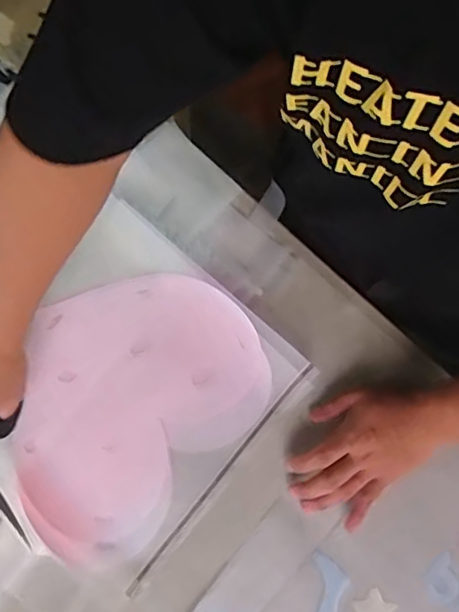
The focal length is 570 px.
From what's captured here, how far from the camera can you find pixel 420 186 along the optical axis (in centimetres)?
32.4

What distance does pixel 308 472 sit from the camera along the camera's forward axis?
0.578 meters

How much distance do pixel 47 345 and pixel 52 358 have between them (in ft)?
0.051

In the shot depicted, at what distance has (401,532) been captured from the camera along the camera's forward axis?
0.596 metres

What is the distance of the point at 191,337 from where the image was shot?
61.8cm

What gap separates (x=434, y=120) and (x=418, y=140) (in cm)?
1.9

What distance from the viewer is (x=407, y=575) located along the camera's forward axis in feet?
1.940

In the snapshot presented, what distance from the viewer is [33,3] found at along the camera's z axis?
102.6 cm

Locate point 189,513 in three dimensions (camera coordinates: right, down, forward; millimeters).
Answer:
(-42, 216, 604)

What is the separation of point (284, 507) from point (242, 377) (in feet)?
0.460

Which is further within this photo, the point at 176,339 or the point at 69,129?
the point at 176,339

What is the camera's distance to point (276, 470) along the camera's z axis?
608mm

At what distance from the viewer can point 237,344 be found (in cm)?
61.1

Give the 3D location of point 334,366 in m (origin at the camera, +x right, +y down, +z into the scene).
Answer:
(0.113, 0.065, 0.612)

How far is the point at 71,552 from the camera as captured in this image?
590 mm

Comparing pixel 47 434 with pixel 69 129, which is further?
pixel 47 434

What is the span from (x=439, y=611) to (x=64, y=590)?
378 millimetres

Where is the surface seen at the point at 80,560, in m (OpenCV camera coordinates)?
(-0.151, 0.257, 0.589)

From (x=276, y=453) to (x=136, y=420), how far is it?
6.01 inches

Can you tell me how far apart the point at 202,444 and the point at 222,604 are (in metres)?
0.157
